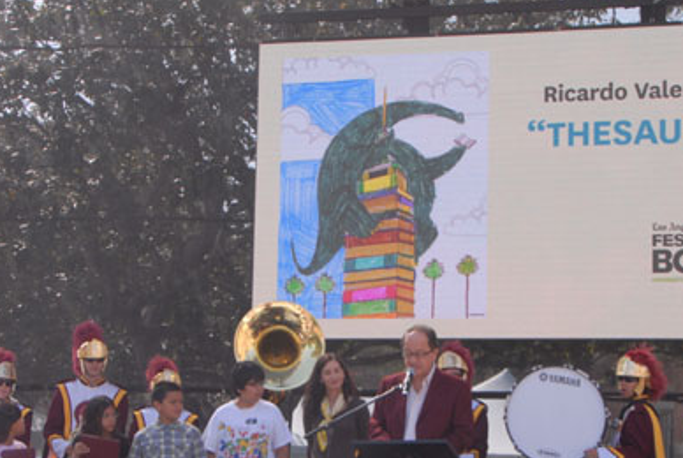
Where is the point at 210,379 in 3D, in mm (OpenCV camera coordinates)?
(-1283, 1474, 12278)

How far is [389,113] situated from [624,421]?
4.52 metres

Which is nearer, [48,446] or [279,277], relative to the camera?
[48,446]

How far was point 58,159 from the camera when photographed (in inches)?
507

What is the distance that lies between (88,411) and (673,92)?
5945 mm

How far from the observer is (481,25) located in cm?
1288

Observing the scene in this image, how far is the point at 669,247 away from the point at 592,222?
2.29 feet

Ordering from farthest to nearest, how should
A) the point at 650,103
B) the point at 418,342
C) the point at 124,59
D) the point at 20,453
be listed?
the point at 124,59 > the point at 650,103 > the point at 20,453 > the point at 418,342

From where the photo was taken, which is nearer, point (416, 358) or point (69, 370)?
point (416, 358)

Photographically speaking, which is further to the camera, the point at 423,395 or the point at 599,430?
the point at 599,430

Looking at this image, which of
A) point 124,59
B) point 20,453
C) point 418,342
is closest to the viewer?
point 418,342

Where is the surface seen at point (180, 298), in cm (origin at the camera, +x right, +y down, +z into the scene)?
(-159, 69, 1244)

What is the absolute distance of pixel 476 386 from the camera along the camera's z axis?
11.7m

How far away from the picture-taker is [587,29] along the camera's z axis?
444 inches

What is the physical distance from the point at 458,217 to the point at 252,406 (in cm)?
396

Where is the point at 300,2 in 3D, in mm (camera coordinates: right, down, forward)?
(-437, -2397, 13335)

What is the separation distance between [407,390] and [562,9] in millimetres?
5989

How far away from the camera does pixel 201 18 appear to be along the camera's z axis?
13.3 m

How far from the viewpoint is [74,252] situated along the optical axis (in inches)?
495

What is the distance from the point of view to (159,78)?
12.8 metres

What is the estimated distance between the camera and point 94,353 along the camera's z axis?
28.4 ft

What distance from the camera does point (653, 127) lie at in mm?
10886

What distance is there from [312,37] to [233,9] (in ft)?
4.47
